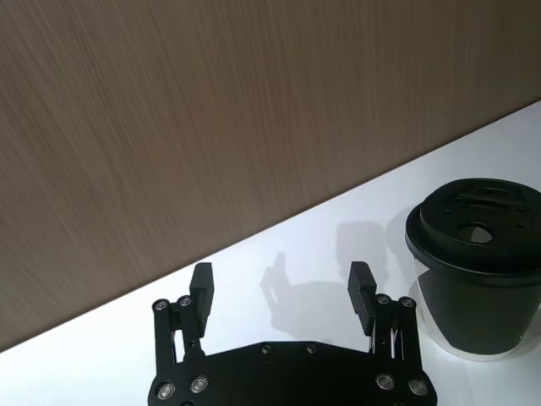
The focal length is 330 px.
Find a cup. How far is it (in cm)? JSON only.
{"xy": [474, 233], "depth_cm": 19.4}
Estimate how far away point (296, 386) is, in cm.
10.9
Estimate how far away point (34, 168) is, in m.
0.294
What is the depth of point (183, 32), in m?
0.308
